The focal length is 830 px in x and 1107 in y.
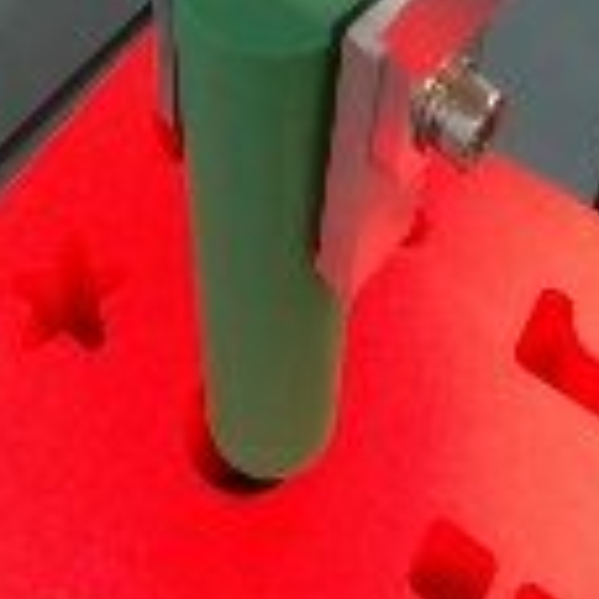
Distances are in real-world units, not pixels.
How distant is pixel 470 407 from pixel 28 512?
123mm

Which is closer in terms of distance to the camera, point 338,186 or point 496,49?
point 338,186

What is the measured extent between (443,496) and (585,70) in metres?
0.219

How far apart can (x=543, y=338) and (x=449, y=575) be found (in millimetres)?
70

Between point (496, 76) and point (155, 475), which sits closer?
point (155, 475)

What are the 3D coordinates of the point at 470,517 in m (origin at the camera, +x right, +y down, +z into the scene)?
(0.044, 0.043, 0.219)

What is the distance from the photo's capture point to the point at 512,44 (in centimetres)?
39.1

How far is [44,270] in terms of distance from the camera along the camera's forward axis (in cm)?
25.7

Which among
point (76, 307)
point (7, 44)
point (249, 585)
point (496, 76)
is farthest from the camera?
point (496, 76)

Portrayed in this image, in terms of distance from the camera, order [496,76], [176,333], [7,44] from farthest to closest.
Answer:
[496,76], [7,44], [176,333]

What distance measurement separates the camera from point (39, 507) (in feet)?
0.706

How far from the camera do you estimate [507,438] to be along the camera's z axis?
0.231 m

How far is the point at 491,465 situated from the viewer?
0.226 m

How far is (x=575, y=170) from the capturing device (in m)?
0.353

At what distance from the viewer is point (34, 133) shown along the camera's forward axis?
1.160ft

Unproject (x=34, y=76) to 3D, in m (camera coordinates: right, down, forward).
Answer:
(-0.116, -0.073, 0.352)

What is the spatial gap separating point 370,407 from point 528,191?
0.084m

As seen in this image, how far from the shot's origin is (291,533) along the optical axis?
0.215m

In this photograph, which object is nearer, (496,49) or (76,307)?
(76,307)

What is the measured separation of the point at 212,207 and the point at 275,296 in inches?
0.69

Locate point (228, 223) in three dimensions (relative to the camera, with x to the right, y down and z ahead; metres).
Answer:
(-0.012, -0.009, 0.135)

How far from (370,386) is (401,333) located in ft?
0.057

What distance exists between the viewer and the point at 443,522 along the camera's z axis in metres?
0.219
